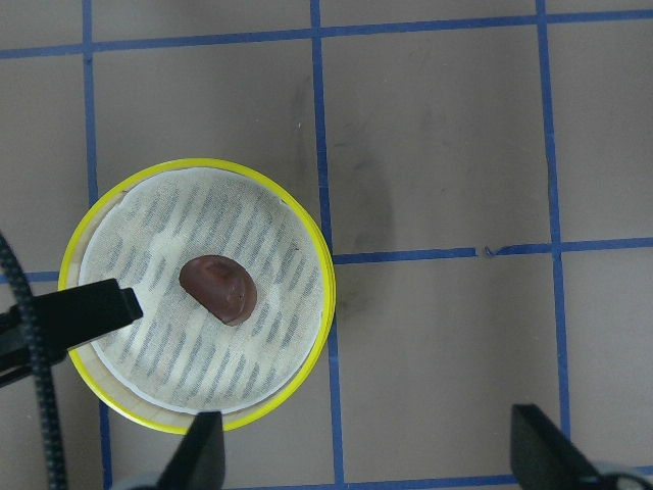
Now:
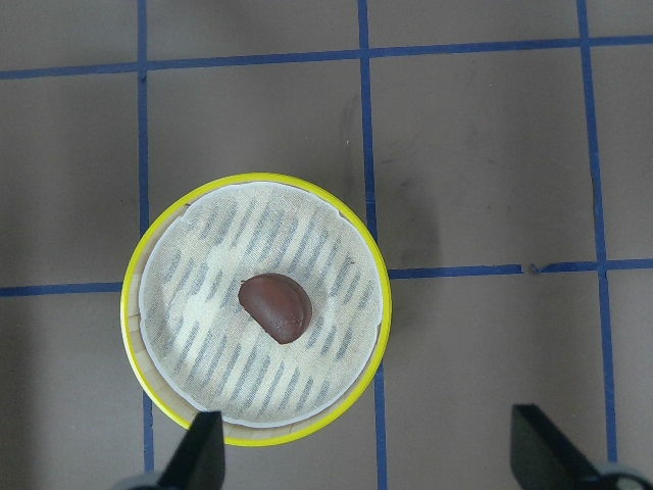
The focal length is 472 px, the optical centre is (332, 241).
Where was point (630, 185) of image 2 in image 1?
[585, 166]
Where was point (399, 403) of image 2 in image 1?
[354, 388]
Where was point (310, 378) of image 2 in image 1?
[256, 365]
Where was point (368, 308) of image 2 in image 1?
[314, 295]
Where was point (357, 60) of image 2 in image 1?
[309, 40]
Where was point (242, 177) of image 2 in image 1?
[179, 162]
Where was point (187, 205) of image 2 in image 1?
[124, 192]
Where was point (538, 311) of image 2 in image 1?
[492, 294]
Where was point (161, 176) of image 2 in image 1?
[109, 161]
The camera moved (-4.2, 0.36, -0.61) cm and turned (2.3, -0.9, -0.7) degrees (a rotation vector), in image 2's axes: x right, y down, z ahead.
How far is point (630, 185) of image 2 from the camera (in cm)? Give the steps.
In image 1: (585, 166)
Lens distortion: small
Corrected for the turn = (585, 166) rotated by (-2.3, 0.9, 0.7) degrees = (594, 188)
Shift in x = 594 - 630 = -36 px
Pixels from centre = 594 - 332 = 262 px
Depth = (focal length · move right - pixels from centre · move ahead) / shift = (472 · (-4.2) - 262 · (-0.61)) / (-36) = (-1982.4 - (-159.82)) / (-36) = -1822.58 / (-36) = 50.6 cm
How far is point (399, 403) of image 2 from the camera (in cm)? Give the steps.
In image 1: (354, 388)
Lens distortion: small
Corrected for the turn = (354, 388) rotated by (-2.3, 0.9, 0.7) degrees = (360, 410)
Shift in x = 360 - 399 = -39 px
Pixels from centre = 360 - 332 = 28 px
Depth = (focal length · move right - pixels from centre · move ahead) / shift = (472 · (-4.2) - 28 · (-0.61)) / (-39) = (-1982.4 - (-17.08)) / (-39) = -1965.32 / (-39) = 50.4 cm
